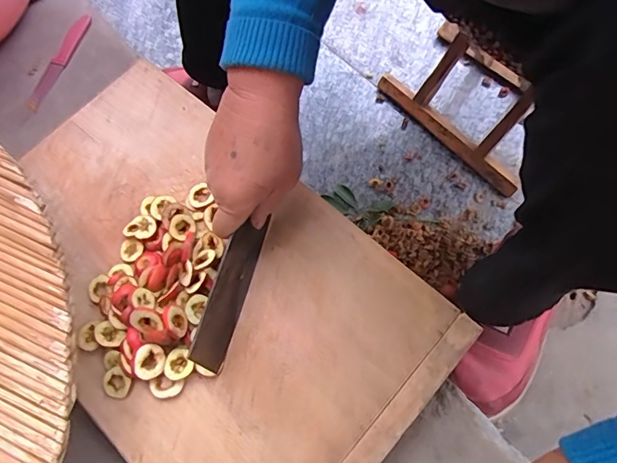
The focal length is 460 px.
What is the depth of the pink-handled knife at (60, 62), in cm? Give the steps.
Edge pixels: (88, 15), (30, 110)
Physical size across the line of sight ≈ 14.2 cm
Size in pixels = sqrt((88 - 30)^2 + (110 - 15)^2) = 111 px
Depth = focal length * physical size / size in pixels = 460 * 14.2 / 111 = 58.8 cm
